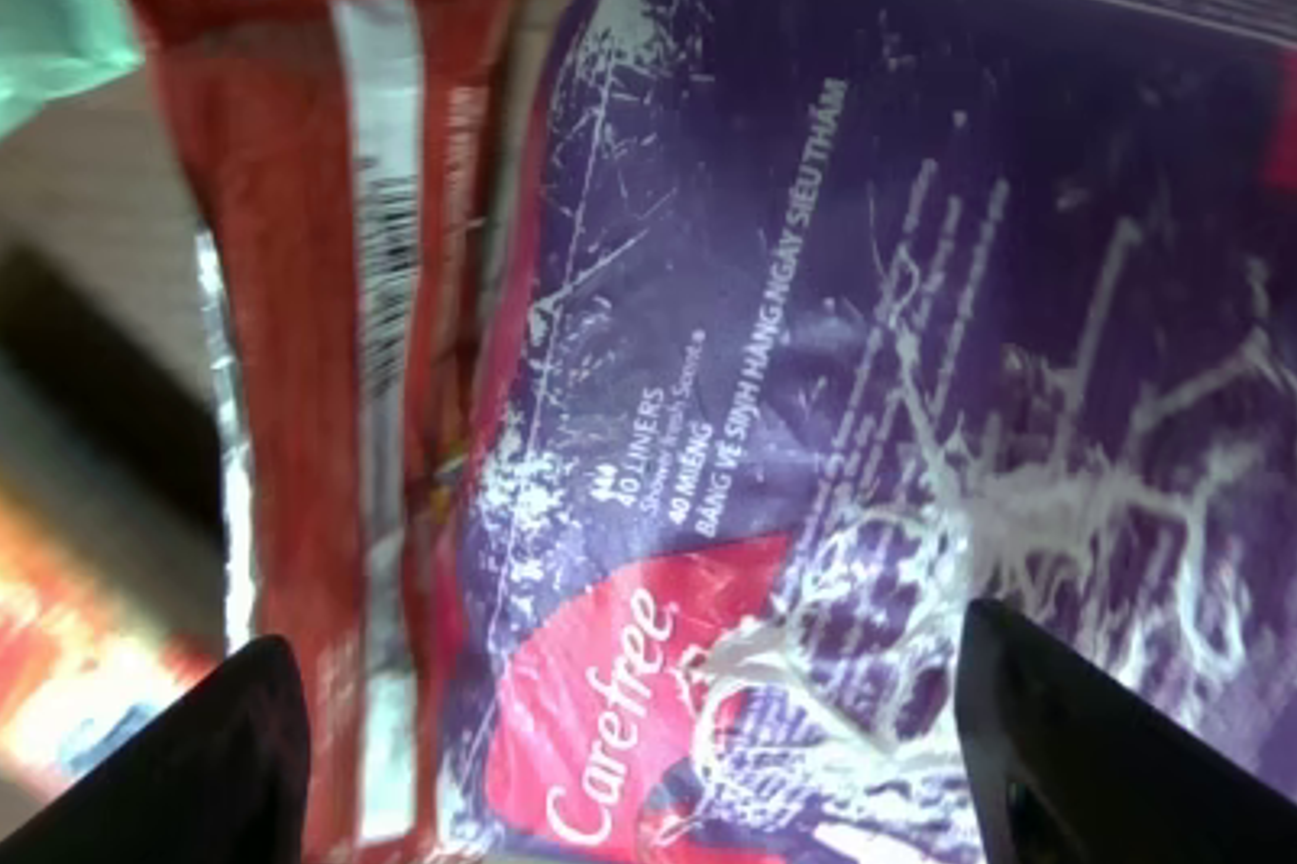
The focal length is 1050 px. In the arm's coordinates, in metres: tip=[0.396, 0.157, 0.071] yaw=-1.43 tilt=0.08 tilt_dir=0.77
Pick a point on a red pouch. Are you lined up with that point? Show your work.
Red pouch: pixel (321, 17)
Spot straight below the gripper: (609, 583)
Gap right in the picture ≈ -0.037 m
Gap up in the picture ≈ 0.056 m
Picture right, in the arm's axes = (cos(yaw), sin(yaw)) = (cos(-1.43), sin(-1.43)) = (0.140, -0.990)
Picture up, in the arm's axes = (-sin(yaw), cos(yaw)) = (0.990, 0.140)
Move = gap right × picture right + gap up × picture up = -0.037 × (0.140, -0.990) + 0.056 × (0.990, 0.140) = (0.050, 0.044) m
Target = tip + move = (0.396, 0.157) + (0.050, 0.044) = (0.446, 0.201) m
Distance to move = √(0.050² + 0.044²) = 0.067 m
Lined up (within 0.02 m)? 0.067 ≥ 0.02, so no
